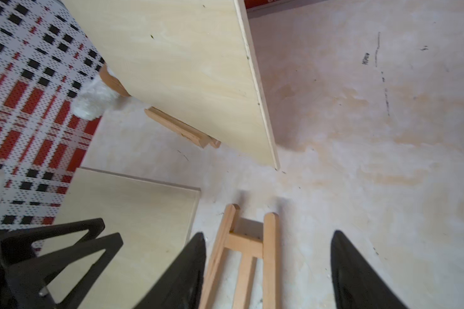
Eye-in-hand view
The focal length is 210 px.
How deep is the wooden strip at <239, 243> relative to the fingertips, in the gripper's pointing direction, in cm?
13.7
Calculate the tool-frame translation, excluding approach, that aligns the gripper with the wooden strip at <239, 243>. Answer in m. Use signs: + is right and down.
[-0.036, 0.184]
